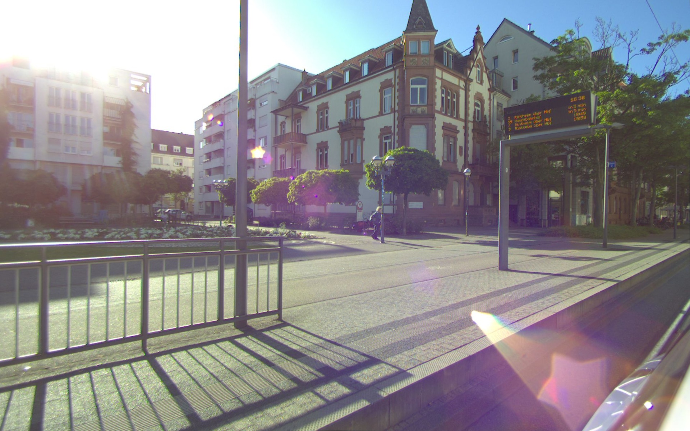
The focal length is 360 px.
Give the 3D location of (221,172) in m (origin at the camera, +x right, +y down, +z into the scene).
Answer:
(-20.75, -6.55, 62.21)

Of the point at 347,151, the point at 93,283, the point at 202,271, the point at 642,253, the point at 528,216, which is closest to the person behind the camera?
the point at 93,283

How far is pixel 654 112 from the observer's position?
16.4 m

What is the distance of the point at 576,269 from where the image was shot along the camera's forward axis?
7510 mm

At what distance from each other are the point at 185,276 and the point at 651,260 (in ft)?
36.8

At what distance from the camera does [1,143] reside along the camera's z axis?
123 ft

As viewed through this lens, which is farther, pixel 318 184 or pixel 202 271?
pixel 318 184

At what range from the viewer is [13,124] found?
38308 millimetres

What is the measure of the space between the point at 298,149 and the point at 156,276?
35.0 meters

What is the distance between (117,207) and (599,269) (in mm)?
52451

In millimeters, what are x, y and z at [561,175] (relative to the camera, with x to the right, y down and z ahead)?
(18475, -2859, 29757)

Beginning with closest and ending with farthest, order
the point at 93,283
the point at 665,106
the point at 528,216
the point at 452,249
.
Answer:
the point at 93,283 → the point at 452,249 → the point at 665,106 → the point at 528,216

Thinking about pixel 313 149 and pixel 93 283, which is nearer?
pixel 93 283

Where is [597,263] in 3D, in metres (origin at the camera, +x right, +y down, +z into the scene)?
(6.06, 1.18, 8.42)

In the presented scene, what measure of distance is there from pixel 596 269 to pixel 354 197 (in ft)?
70.7

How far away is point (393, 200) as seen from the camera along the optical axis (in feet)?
101

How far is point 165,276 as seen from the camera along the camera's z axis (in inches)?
315

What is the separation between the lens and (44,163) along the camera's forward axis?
4042cm

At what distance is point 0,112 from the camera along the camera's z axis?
122 feet

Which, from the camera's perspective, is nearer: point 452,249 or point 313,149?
point 452,249

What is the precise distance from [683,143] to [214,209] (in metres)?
58.9

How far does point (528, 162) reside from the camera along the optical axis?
104 feet

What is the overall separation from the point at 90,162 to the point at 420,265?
46770 millimetres
